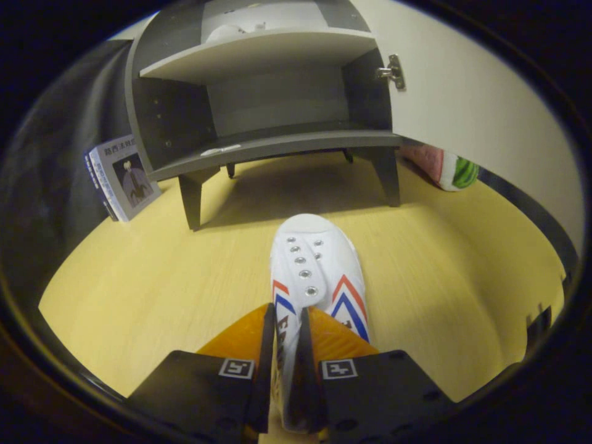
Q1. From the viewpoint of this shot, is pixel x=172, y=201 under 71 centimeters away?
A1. Yes

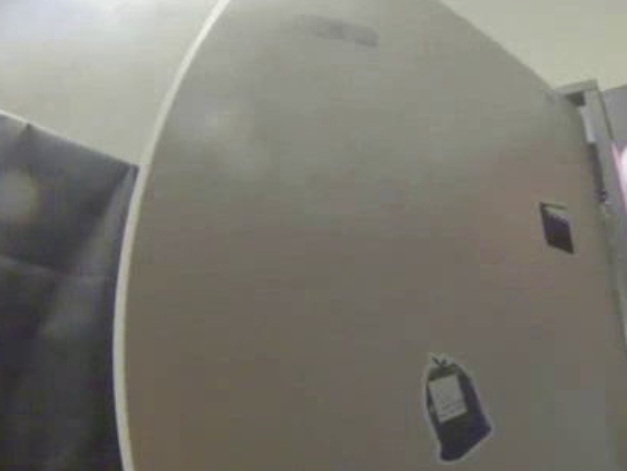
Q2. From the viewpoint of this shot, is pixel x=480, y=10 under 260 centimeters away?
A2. Yes

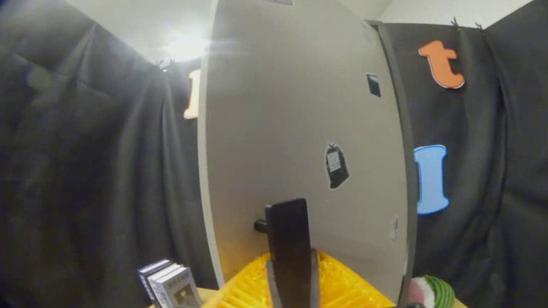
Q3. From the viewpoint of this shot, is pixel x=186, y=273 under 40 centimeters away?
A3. No

